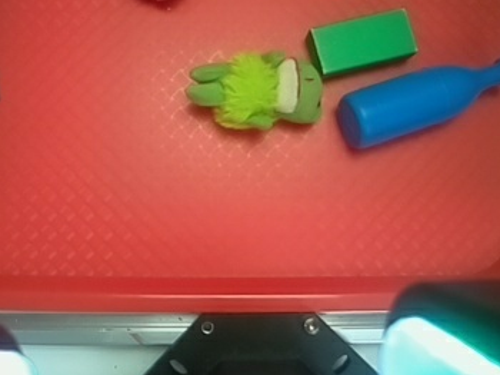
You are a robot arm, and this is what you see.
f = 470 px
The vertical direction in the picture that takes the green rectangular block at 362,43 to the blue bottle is down.
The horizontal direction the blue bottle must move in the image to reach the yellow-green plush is left.
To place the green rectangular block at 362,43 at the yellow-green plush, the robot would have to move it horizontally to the left in the image.
